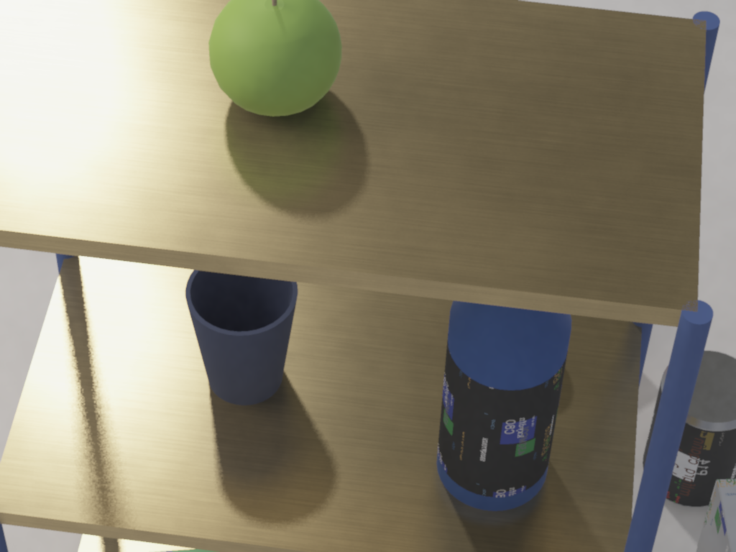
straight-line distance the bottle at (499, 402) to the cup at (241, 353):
0.168 meters.
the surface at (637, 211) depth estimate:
0.946 meters.
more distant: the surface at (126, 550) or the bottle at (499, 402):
The surface at (126, 550).
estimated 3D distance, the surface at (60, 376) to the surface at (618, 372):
0.351 meters.
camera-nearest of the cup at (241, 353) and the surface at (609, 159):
The surface at (609, 159).
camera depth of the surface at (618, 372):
1.207 meters.
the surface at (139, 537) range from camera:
1.132 meters.
